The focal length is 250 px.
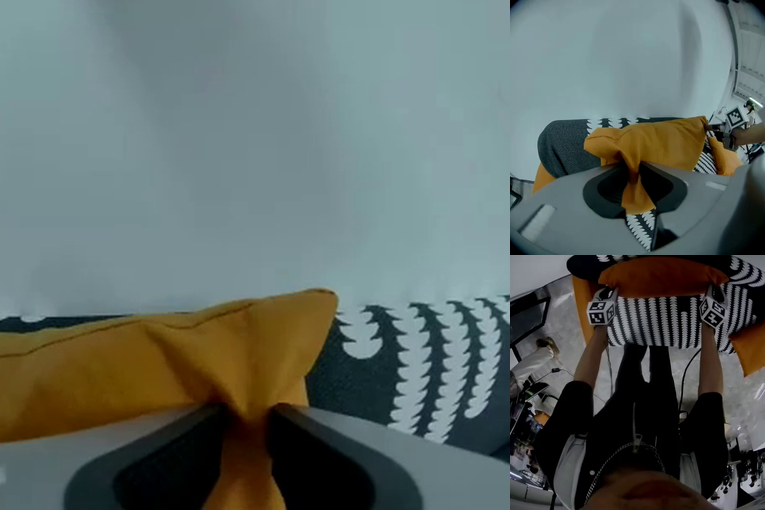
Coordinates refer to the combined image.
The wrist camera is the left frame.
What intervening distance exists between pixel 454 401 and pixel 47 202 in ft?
1.912

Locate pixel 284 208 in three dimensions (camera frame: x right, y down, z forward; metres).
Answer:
(0.031, -0.050, 0.273)

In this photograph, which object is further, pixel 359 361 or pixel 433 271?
pixel 433 271

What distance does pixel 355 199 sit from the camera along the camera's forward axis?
0.277 meters

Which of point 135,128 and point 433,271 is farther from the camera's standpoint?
point 433,271

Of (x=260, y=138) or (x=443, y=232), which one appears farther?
(x=443, y=232)

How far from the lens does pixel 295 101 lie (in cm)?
24.5

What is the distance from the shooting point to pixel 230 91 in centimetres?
23.6

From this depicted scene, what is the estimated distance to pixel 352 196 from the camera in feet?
0.906

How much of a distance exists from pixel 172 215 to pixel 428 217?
30.9cm

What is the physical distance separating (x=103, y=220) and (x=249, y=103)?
0.639 ft

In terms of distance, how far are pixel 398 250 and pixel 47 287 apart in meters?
0.442

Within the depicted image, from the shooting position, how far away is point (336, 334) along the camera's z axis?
0.859 ft

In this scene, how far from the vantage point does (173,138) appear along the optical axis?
0.242 metres

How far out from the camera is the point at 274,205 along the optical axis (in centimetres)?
27.0

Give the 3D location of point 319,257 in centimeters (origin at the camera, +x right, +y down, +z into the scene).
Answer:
(7.5, 0.2, 29.0)

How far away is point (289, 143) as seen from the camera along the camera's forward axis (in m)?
0.255
